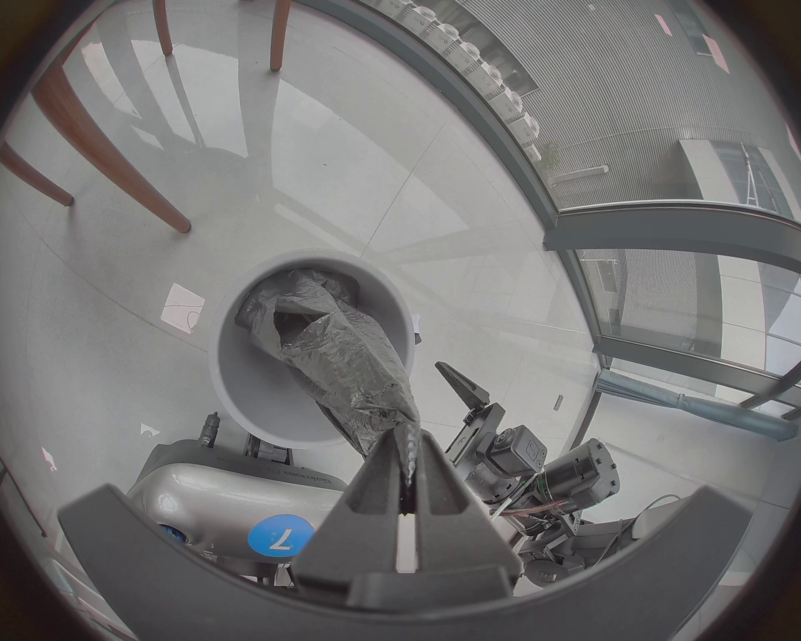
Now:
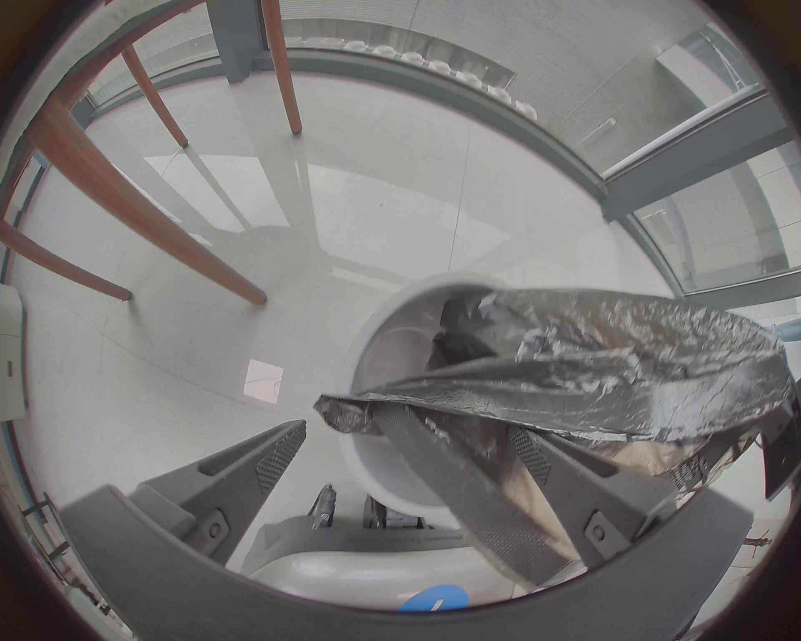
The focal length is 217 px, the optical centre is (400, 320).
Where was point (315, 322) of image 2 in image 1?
[231, 260]
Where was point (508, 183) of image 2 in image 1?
[460, 182]
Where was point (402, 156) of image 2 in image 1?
[367, 123]
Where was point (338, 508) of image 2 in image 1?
[222, 436]
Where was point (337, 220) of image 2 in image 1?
[279, 168]
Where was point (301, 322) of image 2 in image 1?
[218, 257]
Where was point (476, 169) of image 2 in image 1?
[434, 159]
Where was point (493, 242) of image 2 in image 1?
[421, 231]
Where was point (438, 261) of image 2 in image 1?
[361, 233]
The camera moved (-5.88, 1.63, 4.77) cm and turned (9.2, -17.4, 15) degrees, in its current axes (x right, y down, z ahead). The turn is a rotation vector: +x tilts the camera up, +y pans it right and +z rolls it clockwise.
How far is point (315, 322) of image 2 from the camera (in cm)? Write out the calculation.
In image 1: (231, 260)
Lens distortion: too large to triangulate
Depth by eye ≈ 38.2 cm
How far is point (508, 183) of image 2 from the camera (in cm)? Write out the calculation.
In image 1: (460, 182)
Lens distortion: too large to triangulate
Depth by eye ≈ 52.0 cm
